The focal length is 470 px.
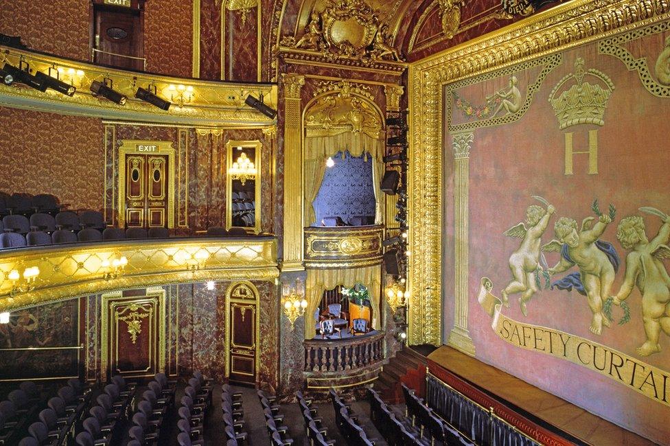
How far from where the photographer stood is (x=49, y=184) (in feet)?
35.2

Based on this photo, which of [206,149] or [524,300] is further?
[206,149]

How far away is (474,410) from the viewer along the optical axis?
867 centimetres

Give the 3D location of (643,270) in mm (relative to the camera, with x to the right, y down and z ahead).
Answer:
(4546, 703, 6969)

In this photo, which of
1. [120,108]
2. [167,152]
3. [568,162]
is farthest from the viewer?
[167,152]

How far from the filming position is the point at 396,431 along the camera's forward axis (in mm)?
8414

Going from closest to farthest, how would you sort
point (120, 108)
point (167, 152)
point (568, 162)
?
point (568, 162) < point (120, 108) < point (167, 152)

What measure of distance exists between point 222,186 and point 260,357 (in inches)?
166

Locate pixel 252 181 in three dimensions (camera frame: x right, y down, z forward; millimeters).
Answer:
(-2018, -1013, 11539)

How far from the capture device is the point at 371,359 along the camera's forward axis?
36.8 feet

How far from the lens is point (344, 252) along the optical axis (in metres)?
10.8

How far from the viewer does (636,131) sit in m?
7.10

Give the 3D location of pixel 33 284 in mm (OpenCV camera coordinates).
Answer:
(-4894, 997, 7672)

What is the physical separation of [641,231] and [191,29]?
10.4 m

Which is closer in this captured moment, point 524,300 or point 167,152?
point 524,300

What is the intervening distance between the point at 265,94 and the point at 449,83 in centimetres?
421

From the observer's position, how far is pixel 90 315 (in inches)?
434

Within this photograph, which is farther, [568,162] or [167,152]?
[167,152]

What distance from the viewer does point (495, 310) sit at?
946 cm

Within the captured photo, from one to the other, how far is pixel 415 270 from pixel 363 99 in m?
4.23

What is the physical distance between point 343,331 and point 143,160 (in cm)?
647

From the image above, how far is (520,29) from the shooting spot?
8.73 metres

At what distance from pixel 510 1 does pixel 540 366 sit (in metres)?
6.65
